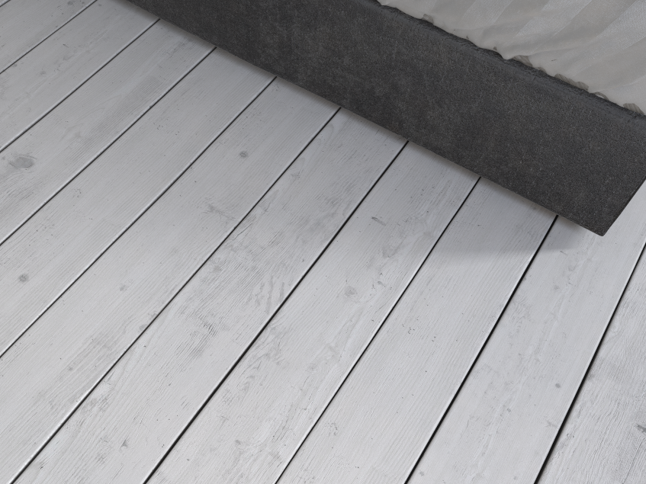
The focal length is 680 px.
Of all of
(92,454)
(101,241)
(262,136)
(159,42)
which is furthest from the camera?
(159,42)

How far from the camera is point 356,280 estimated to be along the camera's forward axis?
128 cm

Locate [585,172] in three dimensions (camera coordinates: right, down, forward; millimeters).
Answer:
(470, -124, 1233)

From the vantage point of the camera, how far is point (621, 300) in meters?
1.29

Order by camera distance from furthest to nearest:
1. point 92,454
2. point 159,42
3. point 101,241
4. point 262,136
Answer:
point 159,42 > point 262,136 > point 101,241 > point 92,454

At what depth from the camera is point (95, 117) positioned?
147 cm

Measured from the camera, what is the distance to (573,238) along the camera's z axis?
1.37 metres

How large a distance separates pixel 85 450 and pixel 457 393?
64cm

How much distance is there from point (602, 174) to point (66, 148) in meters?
1.06

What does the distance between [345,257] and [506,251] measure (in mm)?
315

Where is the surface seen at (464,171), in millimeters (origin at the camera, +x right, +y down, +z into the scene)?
(297, -148, 1441)

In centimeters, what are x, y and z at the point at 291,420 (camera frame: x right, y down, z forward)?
(-5, 30, 113)

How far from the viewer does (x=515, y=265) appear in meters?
1.32

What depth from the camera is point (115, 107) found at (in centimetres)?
149

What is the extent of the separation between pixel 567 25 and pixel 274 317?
68 centimetres

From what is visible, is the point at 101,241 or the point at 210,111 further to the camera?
the point at 210,111

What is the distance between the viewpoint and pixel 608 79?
109cm

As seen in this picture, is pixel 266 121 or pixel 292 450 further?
pixel 266 121

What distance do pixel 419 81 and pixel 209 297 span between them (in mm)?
570

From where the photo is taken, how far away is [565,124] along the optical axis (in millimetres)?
1183

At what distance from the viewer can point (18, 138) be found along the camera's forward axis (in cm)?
143

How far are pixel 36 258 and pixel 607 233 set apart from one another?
1.12 metres
